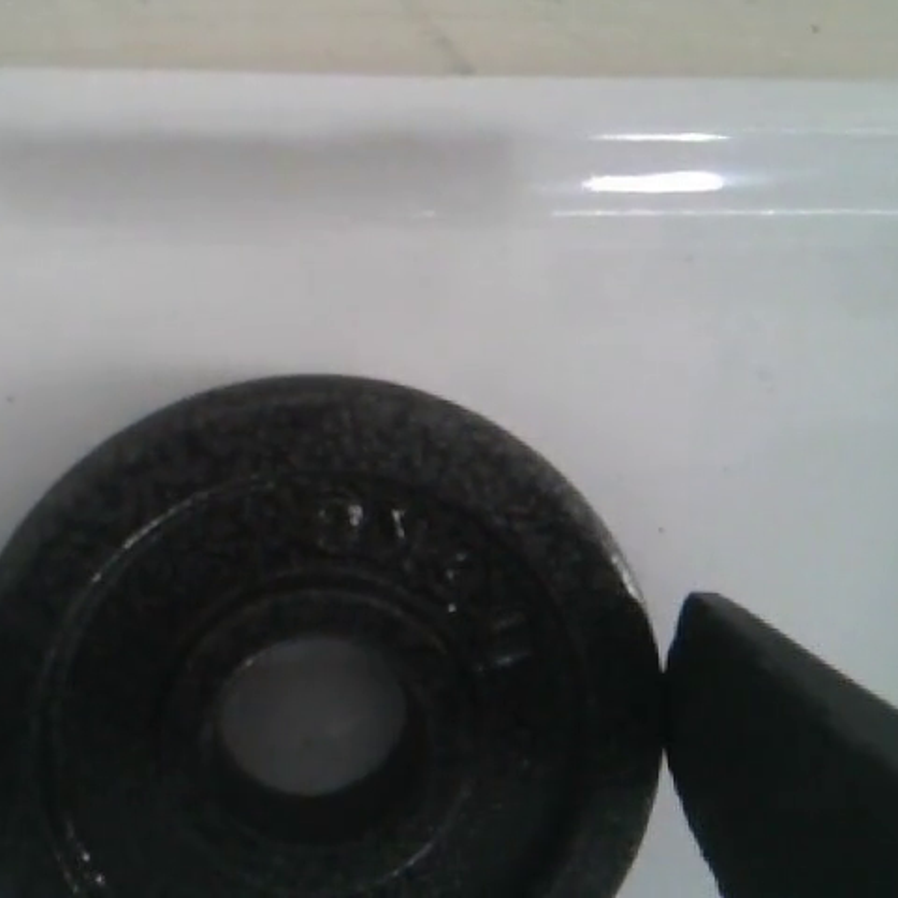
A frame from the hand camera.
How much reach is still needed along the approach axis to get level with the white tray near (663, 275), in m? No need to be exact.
About 0.02 meters.
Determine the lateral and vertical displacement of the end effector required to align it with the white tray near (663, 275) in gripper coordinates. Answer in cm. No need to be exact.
Right 5 centimeters, up 4 centimeters.
